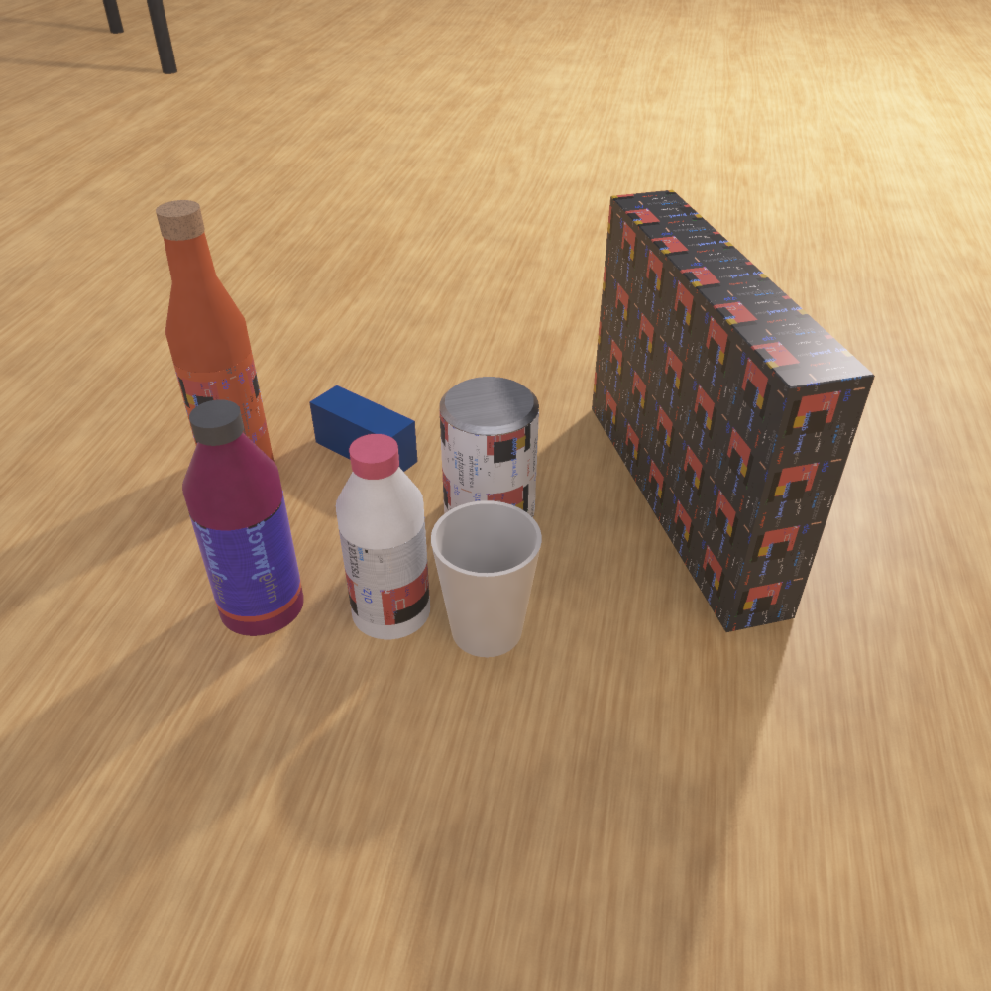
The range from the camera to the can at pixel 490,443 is 62.8 cm.
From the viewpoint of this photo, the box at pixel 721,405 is 57.1 cm away.
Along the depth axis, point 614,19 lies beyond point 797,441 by 153.6 cm.
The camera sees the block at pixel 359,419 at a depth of 74.3 cm.
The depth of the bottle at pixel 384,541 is 55.6 cm.
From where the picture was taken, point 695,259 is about 61.1 cm away.
